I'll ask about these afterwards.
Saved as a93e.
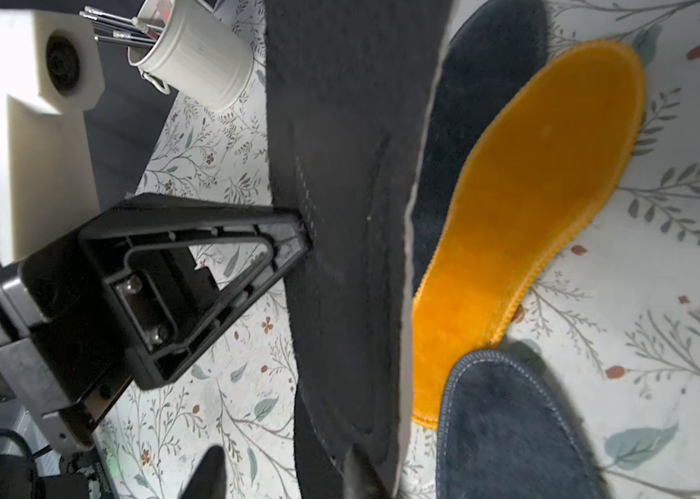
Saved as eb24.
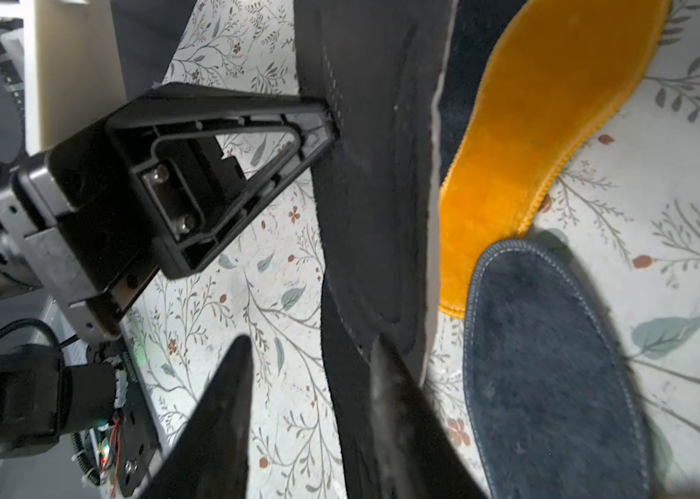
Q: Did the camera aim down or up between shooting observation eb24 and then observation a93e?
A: up
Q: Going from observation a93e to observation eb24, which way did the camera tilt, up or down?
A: down
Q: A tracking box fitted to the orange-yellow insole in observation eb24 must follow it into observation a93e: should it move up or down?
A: down
